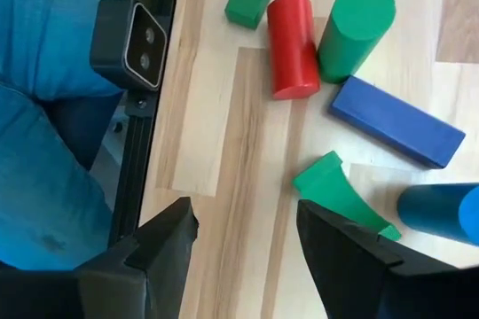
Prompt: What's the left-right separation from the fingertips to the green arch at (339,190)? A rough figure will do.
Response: right 6 centimetres

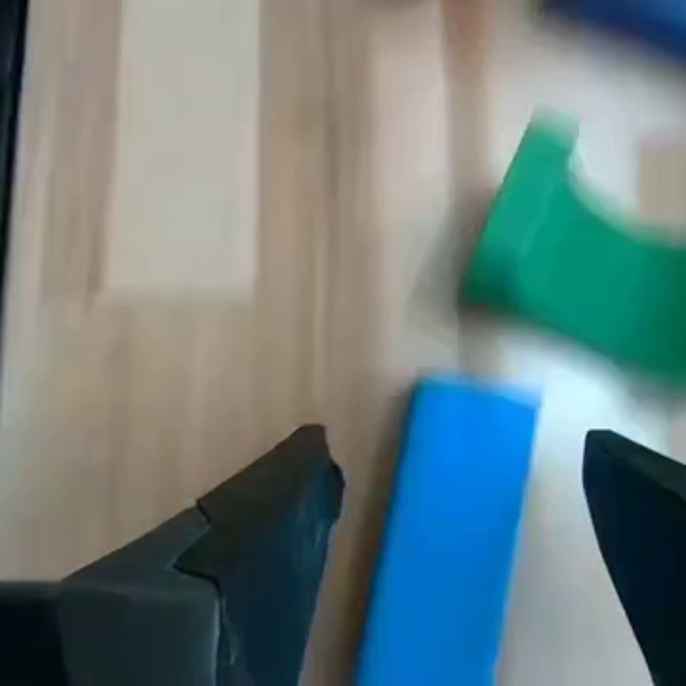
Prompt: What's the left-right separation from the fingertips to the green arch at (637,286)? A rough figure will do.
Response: right 4 centimetres

